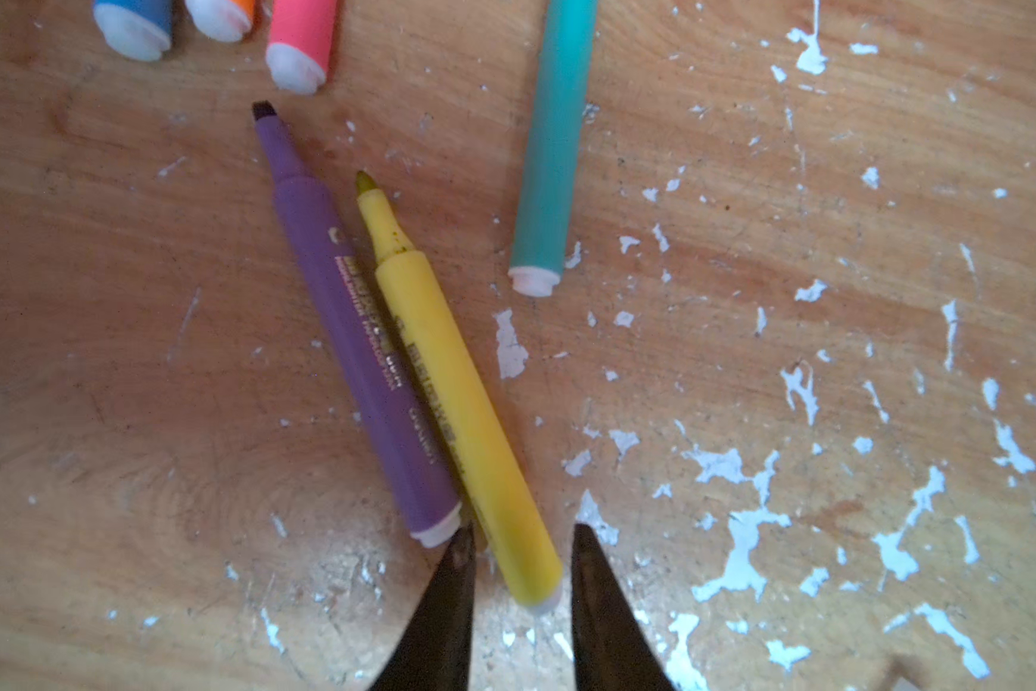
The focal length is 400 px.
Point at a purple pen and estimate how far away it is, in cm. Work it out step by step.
Location: (395, 418)
Edge pixels: (328, 332), (378, 311)
Apparent span = sqrt((378 - 328)^2 + (332 - 311)^2) = 54 px
Real span: about 1.4 cm
Depth = focal length * real span / apparent span = 400 * 1.4 / 54 = 10.4 cm
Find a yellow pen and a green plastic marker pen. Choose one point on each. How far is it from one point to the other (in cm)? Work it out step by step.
Yellow pen: at (511, 520), depth: about 10.6 cm
Green plastic marker pen: at (571, 21), depth: about 12.2 cm
Difference across the image: about 13.5 cm
Depth difference = 12.2 - 10.6 = 1.6 cm
Distance = sqrt(difference across the image^2 + depth difference^2) = sqrt(13.5^2 + 1.6^2) = 13.6 cm
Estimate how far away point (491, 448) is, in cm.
10.9
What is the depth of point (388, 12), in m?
0.125
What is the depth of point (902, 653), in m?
0.129
